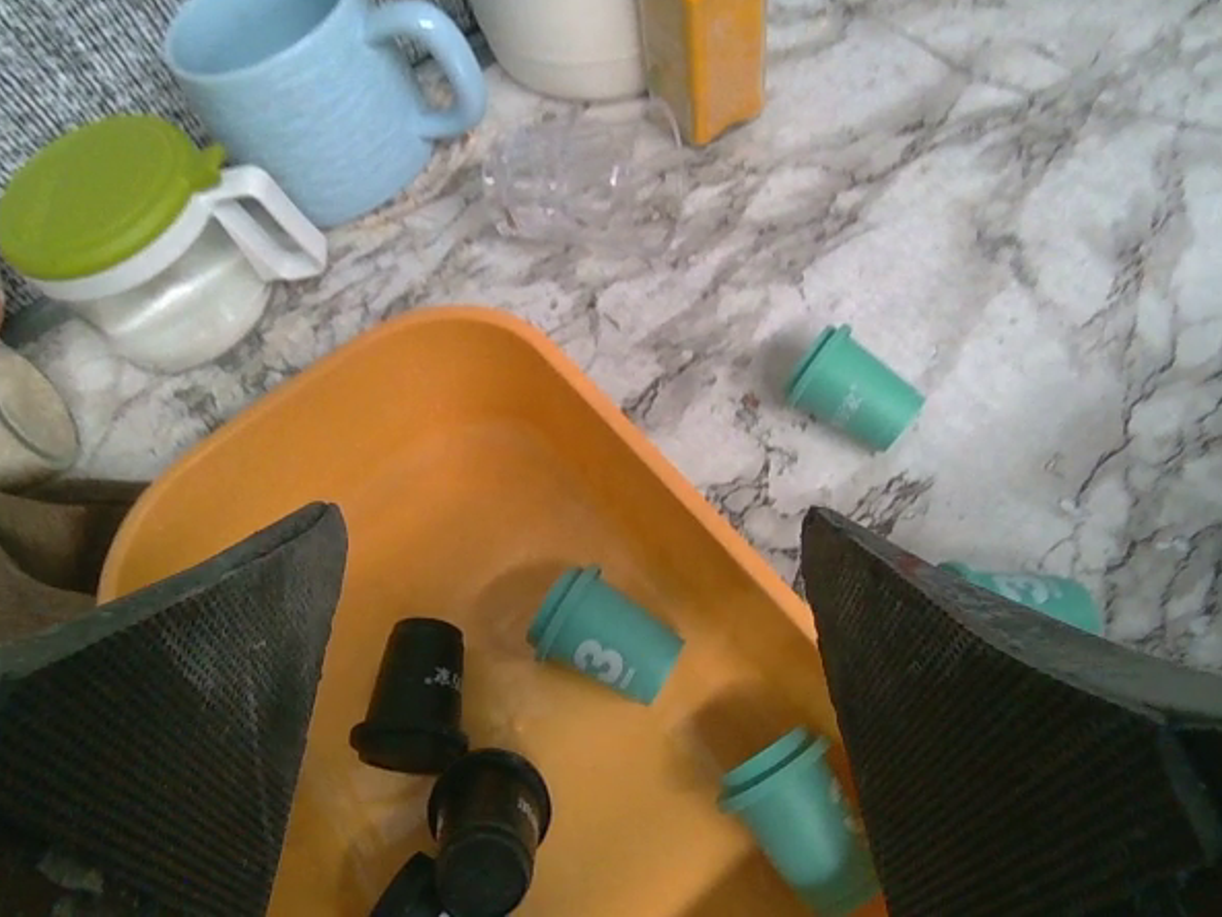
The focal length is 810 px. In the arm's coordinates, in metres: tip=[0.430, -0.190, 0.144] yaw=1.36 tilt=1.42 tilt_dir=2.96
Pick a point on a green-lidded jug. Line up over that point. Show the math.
Green-lidded jug: pixel (126, 238)
Where the gripper would land: (617, 669)
Offset right in the image ≈ -0.178 m
Offset up in the image ≈ 0.154 m
Image right, in the arm's axes = (cos(yaw), sin(yaw)) = (cos(1.36), sin(1.36)) = (0.209, 0.978)
Image up, in the arm's axes = (-sin(yaw), cos(yaw)) = (-0.978, 0.209)
Move = offset right × image right + offset up × image up = -0.178 × (0.209, 0.978) + 0.154 × (-0.978, 0.209) = (-0.188, -0.142) m
Goal = tip + move = (0.430, -0.190) + (-0.188, -0.142) = (0.242, -0.332) m
Distance to move = √((-0.188)² + (-0.142)²) = 0.236 m
Lined up before the move (within 0.02 m)? 0.236 ≥ 0.02, so no
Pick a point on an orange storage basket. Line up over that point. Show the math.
Orange storage basket: pixel (435, 351)
Where the gripper would land: (617, 669)
Offset right in the image ≈ -0.060 m
Offset up in the image ≈ 0.107 m
Image right, in the arm's axes = (cos(yaw), sin(yaw)) = (cos(1.36), sin(1.36)) = (0.209, 0.978)
Image up, in the arm's axes = (-sin(yaw), cos(yaw)) = (-0.978, 0.209)
Move = offset right × image right + offset up × image up = -0.060 × (0.209, 0.978) + 0.107 × (-0.978, 0.209) = (-0.117, -0.036) m
Goal = tip + move = (0.430, -0.190) + (-0.117, -0.036) = (0.313, -0.226) m
Distance to move = √((-0.117)² + (-0.036)²) = 0.122 m
Lined up before the move (within 0.02 m)? 0.122 ≥ 0.02, so no
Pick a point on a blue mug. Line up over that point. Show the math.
Blue mug: pixel (312, 104)
Where the gripper would land: (617, 669)
Offset right in the image ≈ -0.119 m
Offset up in the image ≈ 0.228 m
Image right, in the arm's axes = (cos(yaw), sin(yaw)) = (cos(1.36), sin(1.36)) = (0.209, 0.978)
Image up, in the arm's axes = (-sin(yaw), cos(yaw)) = (-0.978, 0.209)
Move = offset right × image right + offset up × image up = -0.119 × (0.209, 0.978) + 0.228 × (-0.978, 0.209) = (-0.248, -0.069) m
Goal = tip + move = (0.430, -0.190) + (-0.248, -0.069) = (0.182, -0.259) m
Distance to move = √((-0.248)² + (-0.069)²) = 0.257 m
Lined up before the move (within 0.02 m)? 0.257 ≥ 0.02, so no
